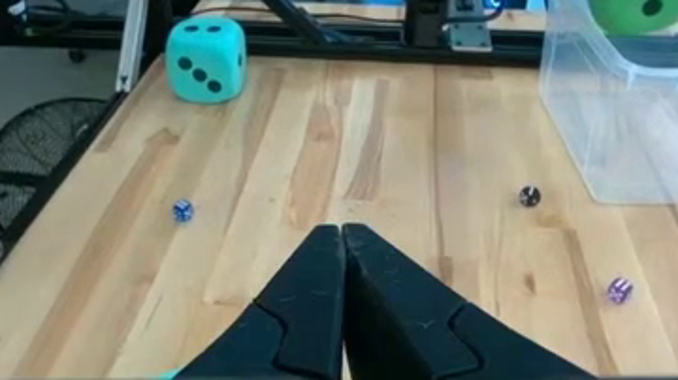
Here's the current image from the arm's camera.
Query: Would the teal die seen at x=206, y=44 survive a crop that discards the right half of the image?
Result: yes
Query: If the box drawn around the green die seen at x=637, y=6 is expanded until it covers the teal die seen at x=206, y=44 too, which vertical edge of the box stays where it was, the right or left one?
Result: right
